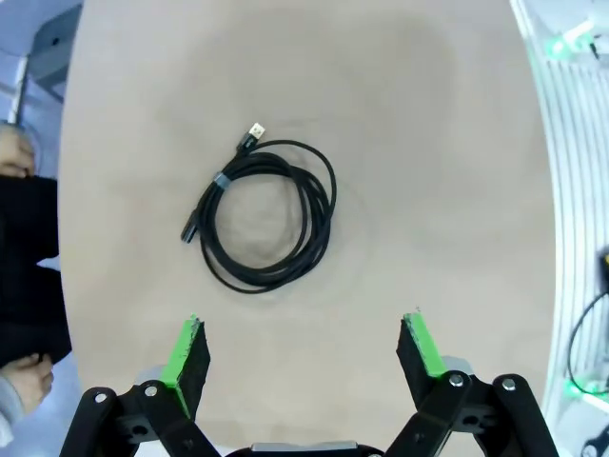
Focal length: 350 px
please estimate depth for point (163,194)
Use a full sentence. The camera depth at point (163,194) is 0.347 metres.
Estimate depth: point (303,356). Use a full sentence. The camera is separated from point (303,356) by 0.342 metres.
camera to point (277,343) distance pls
Use a full sentence. Relative to the camera, point (277,343) sits at a depth of 0.343 metres.
How far is point (150,120) from me, looking through this camera? Use a full sentence. The distance between the camera and point (150,120) comes out to 0.347 metres.
Guess how far point (434,171) is from the lens. Use a full sentence. Relative to the camera, point (434,171) sits at a depth of 0.335 metres.
Please tell me the depth of point (223,296) as seen from the camera. Use a full sentence. In camera coordinates, point (223,296) has a depth of 0.345 metres.
How far is point (278,246) from where the picture was taken? Use a full sentence. The picture puts point (278,246) at a depth of 0.342 metres.
